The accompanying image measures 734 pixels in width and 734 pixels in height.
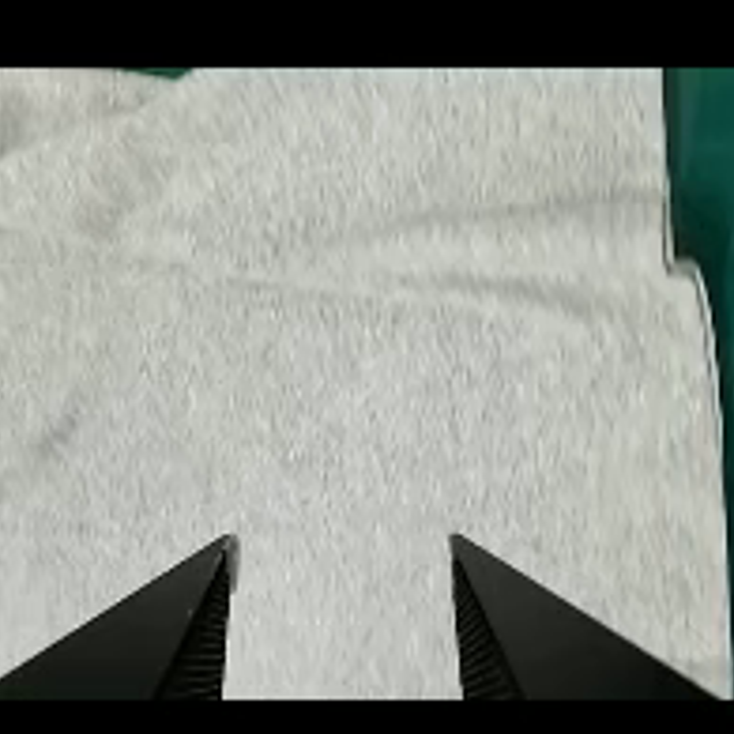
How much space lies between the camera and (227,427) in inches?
14.95

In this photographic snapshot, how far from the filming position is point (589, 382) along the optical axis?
32.8 centimetres

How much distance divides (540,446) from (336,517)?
90 mm

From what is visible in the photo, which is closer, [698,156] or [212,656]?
[212,656]

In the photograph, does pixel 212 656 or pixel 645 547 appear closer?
pixel 212 656

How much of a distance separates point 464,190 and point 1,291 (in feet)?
0.75

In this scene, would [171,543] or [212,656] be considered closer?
[212,656]

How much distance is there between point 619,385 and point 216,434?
0.560 ft

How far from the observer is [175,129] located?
1.243ft

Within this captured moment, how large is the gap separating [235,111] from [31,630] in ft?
0.90

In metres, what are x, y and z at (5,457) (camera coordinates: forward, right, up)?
(0.419, -0.181, -0.045)

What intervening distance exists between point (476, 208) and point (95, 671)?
266 millimetres

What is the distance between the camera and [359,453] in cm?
36.1

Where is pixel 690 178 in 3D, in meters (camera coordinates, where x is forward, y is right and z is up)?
(0.317, 0.112, 0.065)

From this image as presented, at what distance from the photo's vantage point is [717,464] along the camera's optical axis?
315 millimetres

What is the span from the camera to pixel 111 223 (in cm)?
39.1

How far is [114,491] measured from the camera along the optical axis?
1.313ft

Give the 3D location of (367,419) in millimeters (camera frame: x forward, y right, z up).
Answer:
(360, 0, -22)

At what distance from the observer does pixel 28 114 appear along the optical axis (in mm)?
403

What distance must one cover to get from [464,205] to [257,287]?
9.3cm

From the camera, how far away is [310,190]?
14.25 inches
